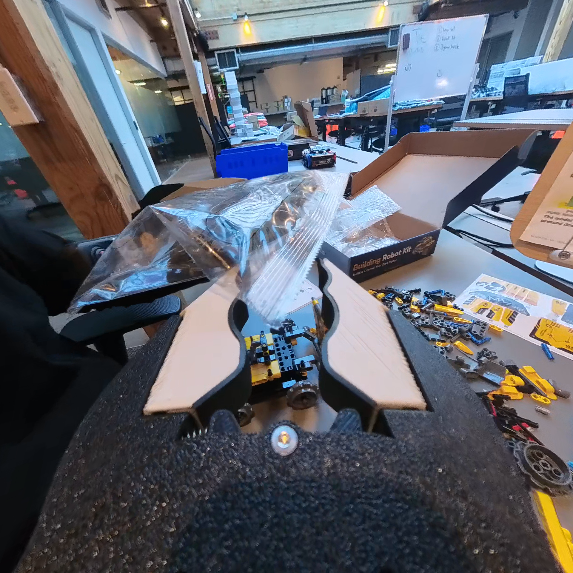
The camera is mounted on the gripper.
Depth to the point at (523, 151), please. -> 47.1 cm
Say the depth of the point at (437, 299). -> 39.7 cm
From the camera's viewpoint, is the grey worktop at (449, 269) closer in than the yellow-and-black brick assembly at (276, 356)? -> no
How far into the scene is the point at (303, 370), counting from the camera? -> 29.4 cm
